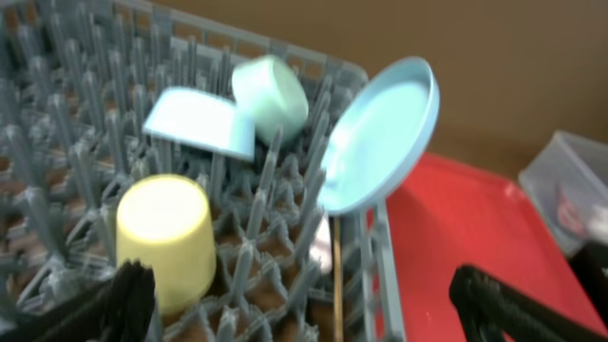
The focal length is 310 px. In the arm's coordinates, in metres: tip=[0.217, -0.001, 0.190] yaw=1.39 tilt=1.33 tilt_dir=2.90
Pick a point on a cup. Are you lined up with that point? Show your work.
Cup: pixel (166, 233)
Going straight down, the gripper lands: below the image
Error right in the image ≈ -0.065 m
Error up in the image ≈ 0.068 m
Image right, in the arm's axes = (cos(yaw), sin(yaw)) = (cos(1.39), sin(1.39)) = (0.180, 0.984)
Image up, in the arm's axes = (-sin(yaw), cos(yaw)) = (-0.984, 0.180)
Move = error right · image right + error up · image up = -0.065 · (0.180, 0.984) + 0.068 · (-0.984, 0.180) = (-0.079, -0.052) m
Target = tip + move = (0.217, -0.001) + (-0.079, -0.052) = (0.138, -0.053) m
Distance to move = √((-0.079)² + (-0.052)²) = 0.095 m
Lined up (within 0.02 m)? 0.095 ≥ 0.02, so no
